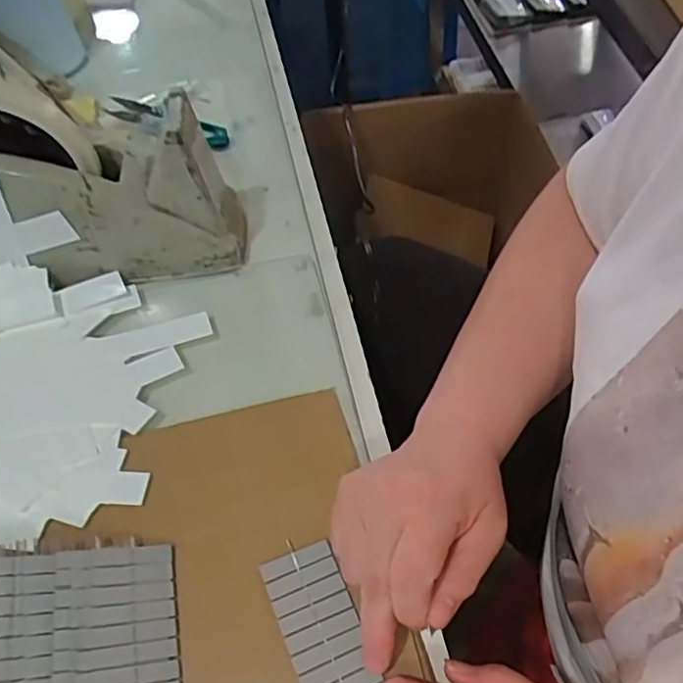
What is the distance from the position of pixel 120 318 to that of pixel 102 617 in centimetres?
20.9

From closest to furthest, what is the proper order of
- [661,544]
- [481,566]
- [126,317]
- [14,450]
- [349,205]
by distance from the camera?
[661,544] < [481,566] < [14,450] < [126,317] < [349,205]

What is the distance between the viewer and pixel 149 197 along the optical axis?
1.499ft

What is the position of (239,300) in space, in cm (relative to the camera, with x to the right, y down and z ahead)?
(-6.8, -2.3, 47.2)

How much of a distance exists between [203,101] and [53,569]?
42.8 cm

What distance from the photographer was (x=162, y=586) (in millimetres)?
337

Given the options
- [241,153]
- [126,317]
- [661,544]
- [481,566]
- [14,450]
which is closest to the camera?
[661,544]

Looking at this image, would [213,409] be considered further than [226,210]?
No

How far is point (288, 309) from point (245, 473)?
13.3 cm

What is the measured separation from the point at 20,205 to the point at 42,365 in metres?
0.099

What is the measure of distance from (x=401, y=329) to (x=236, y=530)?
0.260m

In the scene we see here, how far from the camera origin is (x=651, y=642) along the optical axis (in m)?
0.250

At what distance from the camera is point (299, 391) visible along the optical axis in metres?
0.425

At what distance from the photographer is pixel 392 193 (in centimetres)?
108.8

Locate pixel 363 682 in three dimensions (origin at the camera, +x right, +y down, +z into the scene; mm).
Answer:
(10, 173, 295)

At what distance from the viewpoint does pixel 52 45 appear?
2.272 ft

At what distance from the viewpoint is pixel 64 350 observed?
444mm

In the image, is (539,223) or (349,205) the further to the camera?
(349,205)

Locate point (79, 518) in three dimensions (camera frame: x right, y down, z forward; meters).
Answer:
(-0.147, 0.105, 0.372)

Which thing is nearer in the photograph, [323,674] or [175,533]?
[323,674]

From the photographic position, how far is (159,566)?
1.129 feet

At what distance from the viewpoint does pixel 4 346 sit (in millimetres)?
445

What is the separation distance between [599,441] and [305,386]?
201 mm
